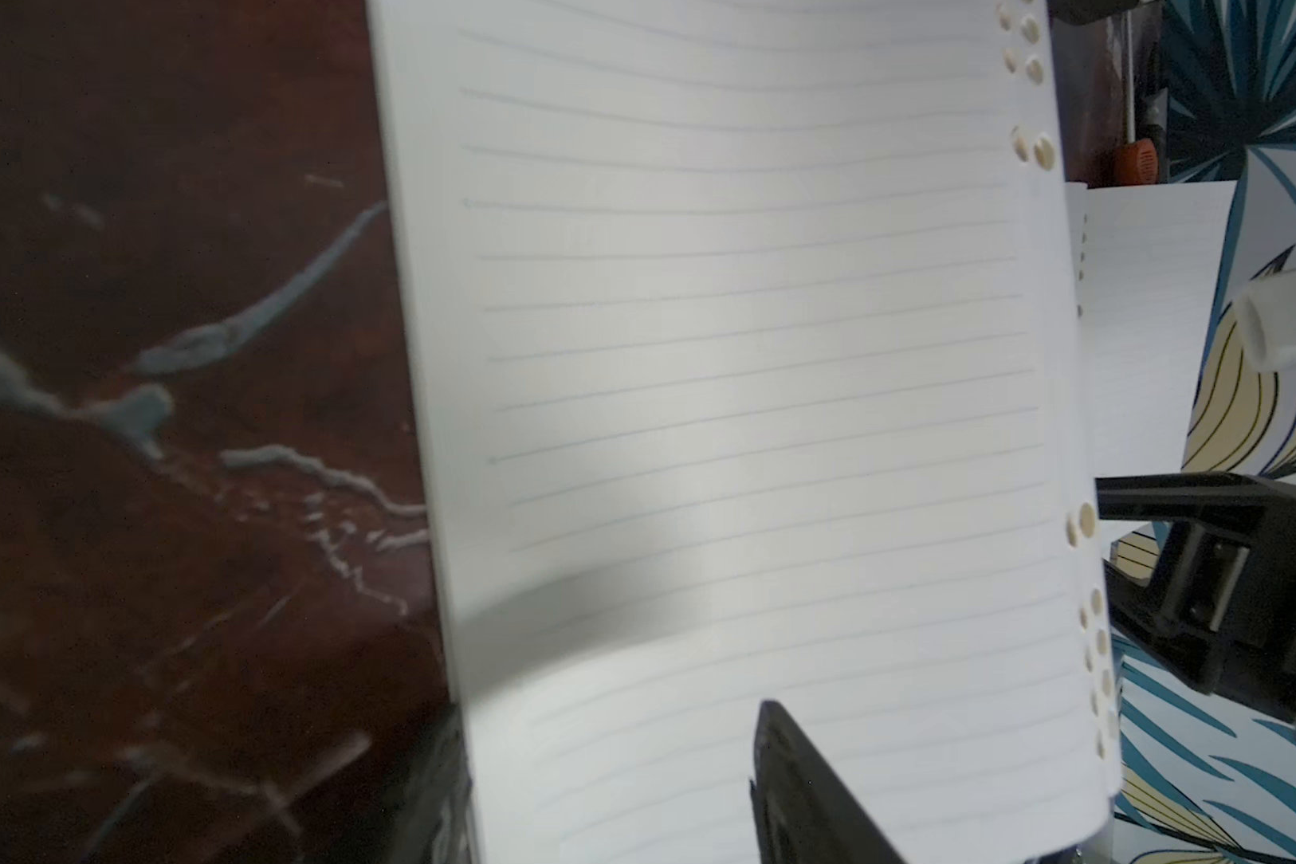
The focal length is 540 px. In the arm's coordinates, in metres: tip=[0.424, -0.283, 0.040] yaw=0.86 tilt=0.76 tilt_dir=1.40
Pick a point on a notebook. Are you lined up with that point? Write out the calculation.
Notebook: pixel (724, 162)
Where the gripper would land, going straight down: (566, 688)
Error right in the image ≈ 0.036 m
Error up in the image ≈ 0.098 m
Image right, in the arm's axes = (cos(yaw), sin(yaw)) = (cos(0.86), sin(0.86)) = (0.652, 0.758)
Image up, in the arm's axes = (-sin(yaw), cos(yaw)) = (-0.758, 0.652)
Move = error right × image right + error up × image up = 0.036 × (0.652, 0.758) + 0.098 × (-0.758, 0.652) = (-0.051, 0.091) m
Goal = tip + move = (0.424, -0.283) + (-0.051, 0.091) = (0.373, -0.192) m
Distance to move = √((-0.051)² + 0.091²) = 0.104 m
Lined up (within 0.02 m)? 0.104 ≥ 0.02, so no
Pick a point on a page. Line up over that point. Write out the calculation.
Page: pixel (1155, 232)
Where the gripper would land, going straight down: (566, 688)
Error right in the image ≈ 0.403 m
Error up in the image ≈ 0.131 m
Image right, in the arm's axes = (cos(yaw), sin(yaw)) = (cos(0.86), sin(0.86)) = (0.652, 0.758)
Image up, in the arm's axes = (-sin(yaw), cos(yaw)) = (-0.758, 0.652)
Move = error right × image right + error up × image up = 0.403 × (0.652, 0.758) + 0.131 × (-0.758, 0.652) = (0.163, 0.391) m
Goal = tip + move = (0.424, -0.283) + (0.163, 0.391) = (0.587, 0.108) m
Distance to move = √(0.163² + 0.391²) = 0.424 m
Lined up to begin with (within 0.02 m)? 0.424 ≥ 0.02, so no
